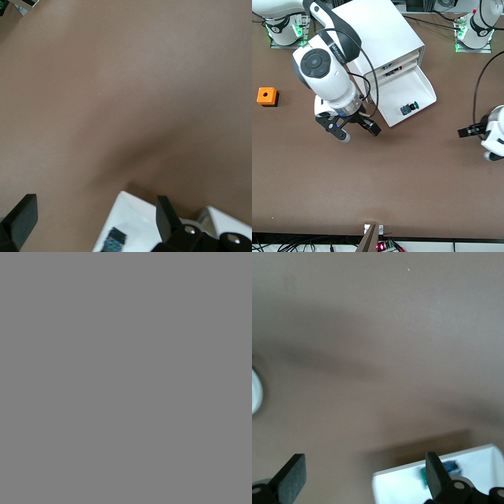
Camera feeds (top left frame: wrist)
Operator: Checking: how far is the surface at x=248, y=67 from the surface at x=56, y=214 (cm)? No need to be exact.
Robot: around 55 cm
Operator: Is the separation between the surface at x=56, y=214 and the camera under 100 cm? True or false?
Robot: true
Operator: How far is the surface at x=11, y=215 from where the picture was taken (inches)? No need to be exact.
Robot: around 4 in
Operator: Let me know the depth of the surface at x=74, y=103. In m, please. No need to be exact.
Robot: around 0.45 m
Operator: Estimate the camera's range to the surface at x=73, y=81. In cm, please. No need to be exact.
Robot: around 44 cm
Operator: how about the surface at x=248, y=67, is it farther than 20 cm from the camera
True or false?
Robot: true
